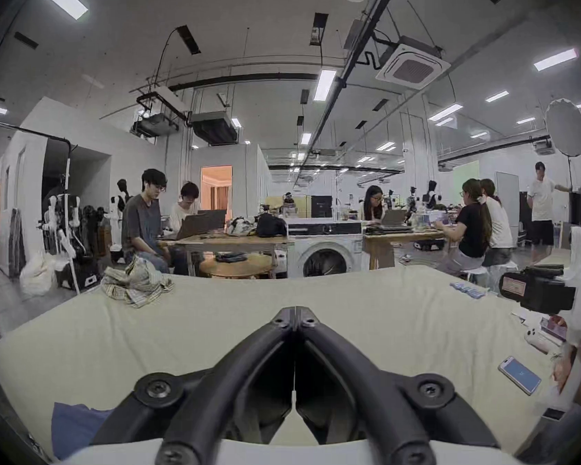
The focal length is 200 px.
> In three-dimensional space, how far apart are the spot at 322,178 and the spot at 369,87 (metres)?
approx. 4.150 metres
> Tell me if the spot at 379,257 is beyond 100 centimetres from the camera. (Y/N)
Y
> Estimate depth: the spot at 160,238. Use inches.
approx. 53.6 inches
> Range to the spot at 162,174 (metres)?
approx. 1.478 metres
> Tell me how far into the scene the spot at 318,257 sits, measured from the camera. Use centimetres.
approx. 151.0 centimetres
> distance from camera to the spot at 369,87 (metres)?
approx. 5.132 metres
